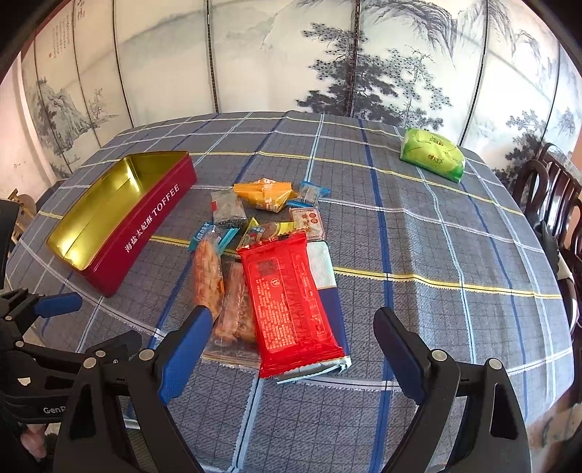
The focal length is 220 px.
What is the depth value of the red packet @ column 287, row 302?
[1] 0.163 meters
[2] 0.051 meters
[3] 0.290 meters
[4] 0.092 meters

1

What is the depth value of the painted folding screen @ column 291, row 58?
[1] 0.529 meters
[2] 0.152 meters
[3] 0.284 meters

1

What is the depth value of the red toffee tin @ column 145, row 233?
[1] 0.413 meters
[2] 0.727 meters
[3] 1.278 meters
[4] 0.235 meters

4

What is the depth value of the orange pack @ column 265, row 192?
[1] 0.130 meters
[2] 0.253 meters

2

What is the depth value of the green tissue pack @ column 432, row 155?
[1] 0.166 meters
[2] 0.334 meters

2

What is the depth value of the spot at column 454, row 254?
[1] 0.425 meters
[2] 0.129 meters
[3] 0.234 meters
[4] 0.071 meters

3

